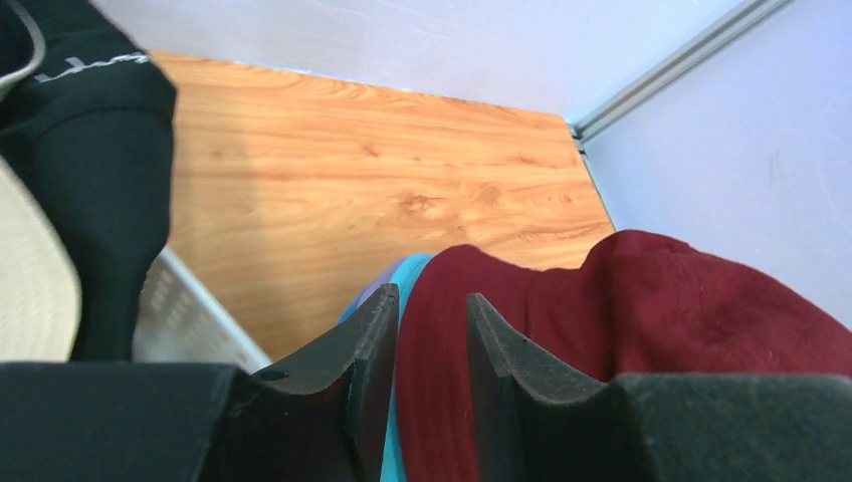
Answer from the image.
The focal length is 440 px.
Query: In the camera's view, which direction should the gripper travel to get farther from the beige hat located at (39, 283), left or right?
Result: right
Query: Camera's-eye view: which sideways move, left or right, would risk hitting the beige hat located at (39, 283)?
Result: left
